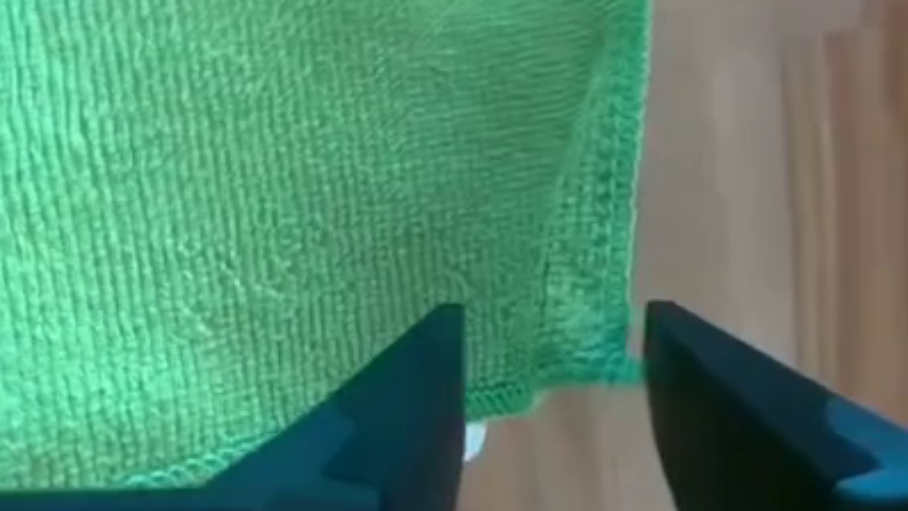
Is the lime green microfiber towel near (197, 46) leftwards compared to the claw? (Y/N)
Y.
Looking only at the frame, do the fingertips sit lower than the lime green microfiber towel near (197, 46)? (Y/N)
Y.
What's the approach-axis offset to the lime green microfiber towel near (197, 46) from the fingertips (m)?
0.021
